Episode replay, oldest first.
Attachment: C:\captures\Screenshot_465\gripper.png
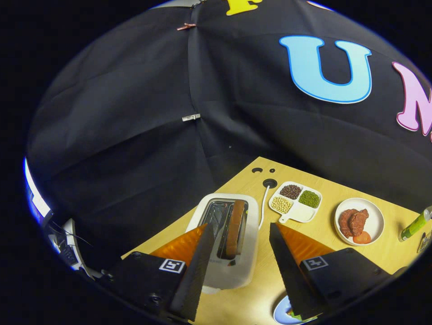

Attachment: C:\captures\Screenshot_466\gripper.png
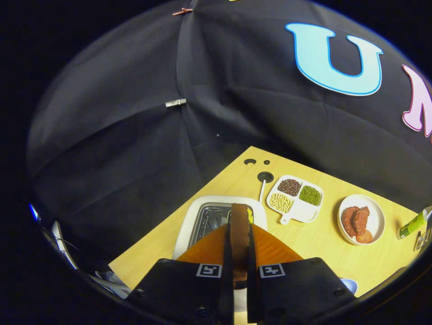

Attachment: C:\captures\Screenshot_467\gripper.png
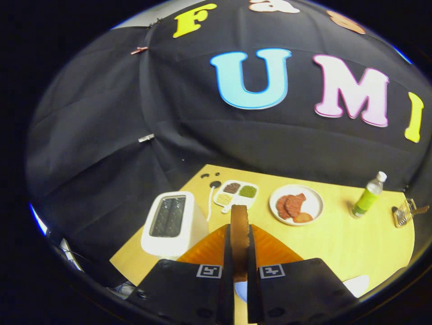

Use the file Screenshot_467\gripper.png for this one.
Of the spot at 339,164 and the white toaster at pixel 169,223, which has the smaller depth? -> white toaster at pixel 169,223
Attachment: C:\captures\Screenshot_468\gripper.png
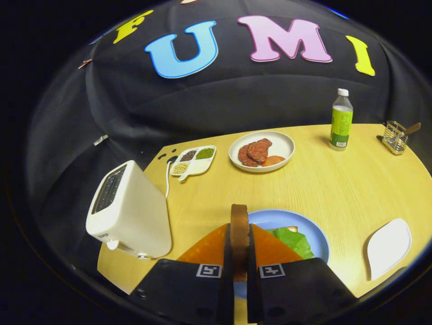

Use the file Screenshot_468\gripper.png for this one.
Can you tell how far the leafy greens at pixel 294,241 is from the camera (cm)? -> 17.3
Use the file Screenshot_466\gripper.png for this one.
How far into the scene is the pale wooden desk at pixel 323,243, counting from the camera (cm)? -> 23.7
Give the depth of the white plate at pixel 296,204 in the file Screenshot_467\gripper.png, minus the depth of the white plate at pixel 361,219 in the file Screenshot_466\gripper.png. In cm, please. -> 21.4
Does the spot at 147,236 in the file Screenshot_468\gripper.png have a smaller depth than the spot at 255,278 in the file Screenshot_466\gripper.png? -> No
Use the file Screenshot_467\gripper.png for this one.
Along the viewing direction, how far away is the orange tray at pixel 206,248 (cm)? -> 9.3
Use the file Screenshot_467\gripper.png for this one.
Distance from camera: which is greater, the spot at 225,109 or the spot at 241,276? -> spot at 225,109
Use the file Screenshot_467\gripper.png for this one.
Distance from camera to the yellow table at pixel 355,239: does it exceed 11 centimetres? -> Yes
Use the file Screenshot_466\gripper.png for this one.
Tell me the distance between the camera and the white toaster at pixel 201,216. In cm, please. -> 20.2
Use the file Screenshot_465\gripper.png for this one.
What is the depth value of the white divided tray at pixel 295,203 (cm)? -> 38.9
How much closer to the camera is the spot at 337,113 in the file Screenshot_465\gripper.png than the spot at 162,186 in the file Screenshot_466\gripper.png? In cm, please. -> 41.1
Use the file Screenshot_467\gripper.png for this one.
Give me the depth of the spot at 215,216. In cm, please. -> 49.4
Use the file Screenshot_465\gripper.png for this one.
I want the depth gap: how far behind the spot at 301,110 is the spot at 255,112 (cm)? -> 15.6
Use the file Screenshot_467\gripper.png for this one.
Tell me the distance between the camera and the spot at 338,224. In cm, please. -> 32.8
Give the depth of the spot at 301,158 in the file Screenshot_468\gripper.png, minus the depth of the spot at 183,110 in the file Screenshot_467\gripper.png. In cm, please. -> -35.2
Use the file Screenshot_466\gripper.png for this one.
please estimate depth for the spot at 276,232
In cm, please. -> 29.9
